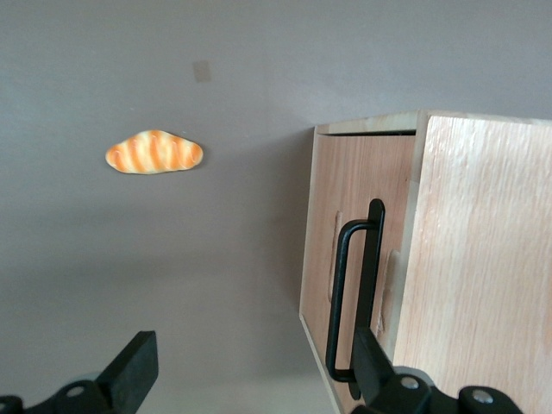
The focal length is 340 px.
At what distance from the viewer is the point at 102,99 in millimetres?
493

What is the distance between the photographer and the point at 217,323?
0.594 metres

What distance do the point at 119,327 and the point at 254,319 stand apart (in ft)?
0.762

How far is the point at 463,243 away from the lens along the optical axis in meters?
0.252

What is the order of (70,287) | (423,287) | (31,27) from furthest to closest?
1. (70,287)
2. (31,27)
3. (423,287)

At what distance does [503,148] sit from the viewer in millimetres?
240

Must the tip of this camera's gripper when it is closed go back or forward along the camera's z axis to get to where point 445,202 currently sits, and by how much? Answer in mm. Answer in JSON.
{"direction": "forward", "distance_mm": 79}

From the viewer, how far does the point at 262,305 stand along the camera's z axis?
599 mm

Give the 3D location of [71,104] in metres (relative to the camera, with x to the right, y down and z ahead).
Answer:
(-0.305, -0.158, 0.489)

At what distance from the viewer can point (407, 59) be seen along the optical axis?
1.786 feet

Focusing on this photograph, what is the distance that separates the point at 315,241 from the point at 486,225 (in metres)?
0.296

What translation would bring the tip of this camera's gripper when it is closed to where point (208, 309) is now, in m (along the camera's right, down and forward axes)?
(-0.111, 0.118, 0.422)

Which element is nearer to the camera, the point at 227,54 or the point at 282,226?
the point at 227,54

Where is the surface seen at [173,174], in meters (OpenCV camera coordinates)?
(-0.166, -0.059, 0.530)

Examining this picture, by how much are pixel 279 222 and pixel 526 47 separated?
0.516 meters

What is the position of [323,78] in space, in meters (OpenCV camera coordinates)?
(0.071, -0.214, 0.532)

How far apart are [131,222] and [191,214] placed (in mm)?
95

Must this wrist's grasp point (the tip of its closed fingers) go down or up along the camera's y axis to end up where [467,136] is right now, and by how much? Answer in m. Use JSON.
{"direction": "up", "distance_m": 0.105}

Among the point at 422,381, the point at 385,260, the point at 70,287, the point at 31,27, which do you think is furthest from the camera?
the point at 70,287

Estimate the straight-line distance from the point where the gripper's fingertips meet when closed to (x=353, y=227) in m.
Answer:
0.167

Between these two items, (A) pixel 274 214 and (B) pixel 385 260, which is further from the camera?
(A) pixel 274 214

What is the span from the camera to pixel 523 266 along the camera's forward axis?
10.46 inches

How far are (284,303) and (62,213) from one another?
1.288 feet

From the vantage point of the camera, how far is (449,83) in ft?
1.848

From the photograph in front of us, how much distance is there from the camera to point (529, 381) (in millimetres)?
294

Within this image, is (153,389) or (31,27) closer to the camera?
(31,27)

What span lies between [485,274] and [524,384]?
0.395 ft
